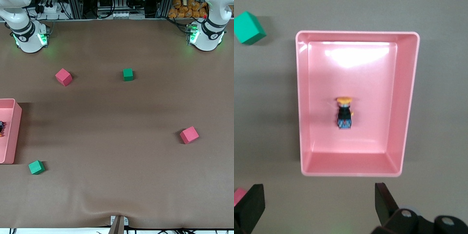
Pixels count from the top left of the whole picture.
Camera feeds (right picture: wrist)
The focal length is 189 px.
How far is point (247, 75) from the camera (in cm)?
48.4
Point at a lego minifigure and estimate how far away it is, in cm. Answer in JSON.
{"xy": [344, 113], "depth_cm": 48.3}
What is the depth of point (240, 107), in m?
0.510
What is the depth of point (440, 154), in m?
0.542
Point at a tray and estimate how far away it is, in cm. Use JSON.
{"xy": [350, 169], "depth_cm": 47.6}
